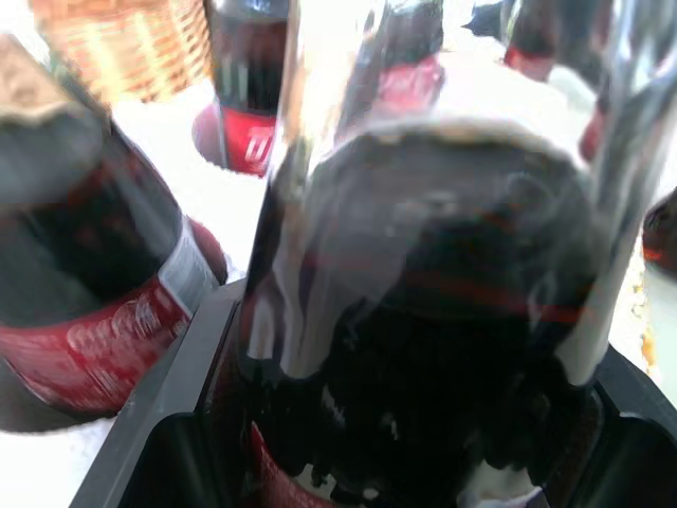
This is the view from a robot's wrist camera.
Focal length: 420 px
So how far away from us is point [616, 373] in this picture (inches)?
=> 2.7 inches.
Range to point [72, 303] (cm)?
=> 8.2 centimeters.
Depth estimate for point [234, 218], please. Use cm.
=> 13.3 centimeters.
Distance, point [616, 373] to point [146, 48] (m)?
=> 0.350 meters.
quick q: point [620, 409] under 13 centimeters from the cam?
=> Yes.
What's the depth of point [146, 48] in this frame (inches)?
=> 12.1 inches.
